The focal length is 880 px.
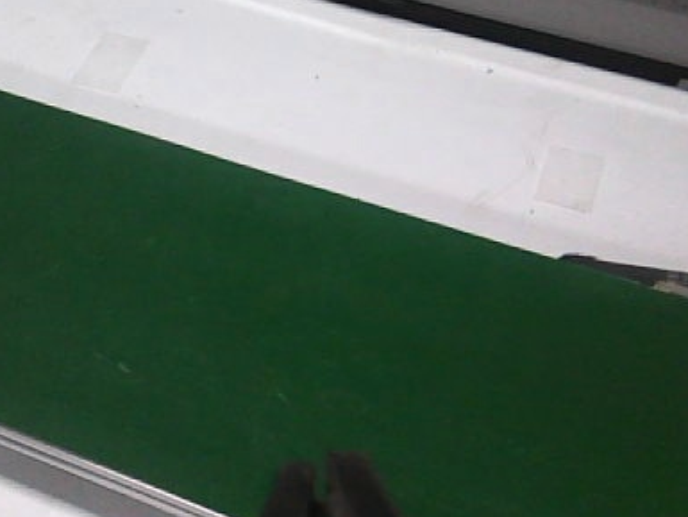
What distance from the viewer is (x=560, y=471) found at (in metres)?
0.31

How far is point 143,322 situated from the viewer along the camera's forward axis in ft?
1.14

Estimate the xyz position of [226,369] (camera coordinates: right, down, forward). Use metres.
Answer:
(-0.045, 0.042, 0.335)

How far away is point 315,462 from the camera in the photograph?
31.3 centimetres

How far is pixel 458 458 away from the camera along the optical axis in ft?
1.03

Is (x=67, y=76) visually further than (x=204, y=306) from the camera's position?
Yes

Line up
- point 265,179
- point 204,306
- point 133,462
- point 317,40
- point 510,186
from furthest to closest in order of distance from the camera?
point 317,40
point 510,186
point 265,179
point 204,306
point 133,462

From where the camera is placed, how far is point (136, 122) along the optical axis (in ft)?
1.68

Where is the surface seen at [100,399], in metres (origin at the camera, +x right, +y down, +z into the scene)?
(-0.091, 0.053, 0.327)

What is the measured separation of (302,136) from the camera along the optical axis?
50.1cm

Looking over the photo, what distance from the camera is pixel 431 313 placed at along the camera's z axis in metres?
0.35

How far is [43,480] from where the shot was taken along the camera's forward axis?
38.0 cm

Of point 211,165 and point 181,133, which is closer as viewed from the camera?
point 211,165

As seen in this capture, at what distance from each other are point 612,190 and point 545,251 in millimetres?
56

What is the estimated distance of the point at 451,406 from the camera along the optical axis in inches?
12.82

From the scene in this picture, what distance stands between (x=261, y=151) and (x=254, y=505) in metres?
0.24

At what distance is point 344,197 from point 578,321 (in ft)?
0.36

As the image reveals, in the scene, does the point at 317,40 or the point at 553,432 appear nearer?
the point at 553,432

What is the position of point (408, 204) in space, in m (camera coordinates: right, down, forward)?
(0.034, -0.029, 0.471)

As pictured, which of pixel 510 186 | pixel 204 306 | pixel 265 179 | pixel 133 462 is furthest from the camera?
pixel 510 186

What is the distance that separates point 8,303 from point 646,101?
36.2cm

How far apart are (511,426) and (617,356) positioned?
5.1 cm

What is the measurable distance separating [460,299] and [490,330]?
1.8 centimetres
